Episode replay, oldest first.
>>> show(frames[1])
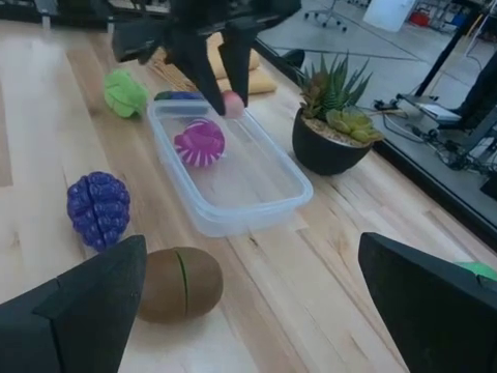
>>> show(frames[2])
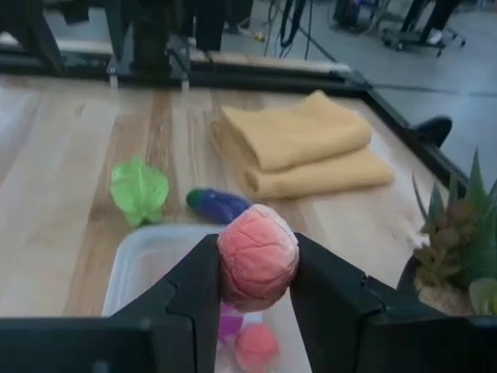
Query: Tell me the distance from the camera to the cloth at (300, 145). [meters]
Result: Approximately 0.380 metres.
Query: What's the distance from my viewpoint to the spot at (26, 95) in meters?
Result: Looks like 0.435 metres.
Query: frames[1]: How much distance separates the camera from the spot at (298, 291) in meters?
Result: Maybe 0.296 metres.
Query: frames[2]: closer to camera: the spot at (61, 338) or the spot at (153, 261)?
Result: The spot at (61, 338) is closer.
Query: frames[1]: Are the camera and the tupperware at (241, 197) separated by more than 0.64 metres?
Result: no
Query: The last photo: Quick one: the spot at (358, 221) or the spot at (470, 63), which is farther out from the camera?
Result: The spot at (470, 63), it's more distant.
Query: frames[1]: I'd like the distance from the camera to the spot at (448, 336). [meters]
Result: Its depth is about 0.074 metres.
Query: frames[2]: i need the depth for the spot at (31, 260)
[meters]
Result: The depth is 0.246 metres.
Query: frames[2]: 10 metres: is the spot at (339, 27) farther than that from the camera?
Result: no
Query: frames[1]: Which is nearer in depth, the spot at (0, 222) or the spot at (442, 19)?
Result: That's the spot at (0, 222).
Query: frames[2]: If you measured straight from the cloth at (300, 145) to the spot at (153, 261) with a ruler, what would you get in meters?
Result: About 0.222 metres, straight-line.
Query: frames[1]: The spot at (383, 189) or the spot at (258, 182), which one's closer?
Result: I'd say the spot at (258, 182).
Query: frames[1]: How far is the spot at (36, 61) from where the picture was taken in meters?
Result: It's about 0.451 metres away.
